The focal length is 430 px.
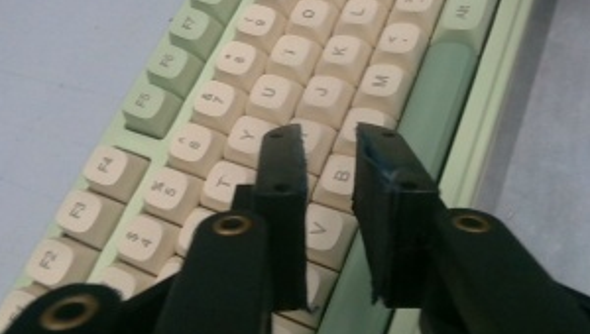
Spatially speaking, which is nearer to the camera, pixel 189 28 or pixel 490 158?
pixel 490 158

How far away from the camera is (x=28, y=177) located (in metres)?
0.22

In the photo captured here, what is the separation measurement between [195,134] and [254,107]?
2.4 centimetres

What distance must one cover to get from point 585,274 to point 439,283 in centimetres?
8.4

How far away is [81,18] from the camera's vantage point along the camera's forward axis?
0.27 metres

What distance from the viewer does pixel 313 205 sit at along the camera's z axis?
13.6 centimetres

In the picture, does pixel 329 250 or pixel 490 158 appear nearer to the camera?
pixel 329 250

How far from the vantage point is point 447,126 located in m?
0.14

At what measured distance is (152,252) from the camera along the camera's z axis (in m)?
0.14

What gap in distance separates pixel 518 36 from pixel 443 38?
2.7 centimetres

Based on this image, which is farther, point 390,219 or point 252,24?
point 252,24

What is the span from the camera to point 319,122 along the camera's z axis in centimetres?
15.2

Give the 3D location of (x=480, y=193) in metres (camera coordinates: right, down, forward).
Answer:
(0.067, 0.010, 0.151)

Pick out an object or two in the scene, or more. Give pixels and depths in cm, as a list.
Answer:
- letter keys [284, 61]: 16.3 cm

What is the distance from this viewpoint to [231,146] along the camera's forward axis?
0.498 feet

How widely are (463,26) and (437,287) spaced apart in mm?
107

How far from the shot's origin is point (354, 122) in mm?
145

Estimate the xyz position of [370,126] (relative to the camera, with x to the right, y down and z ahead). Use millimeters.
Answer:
(19, -10, 107)
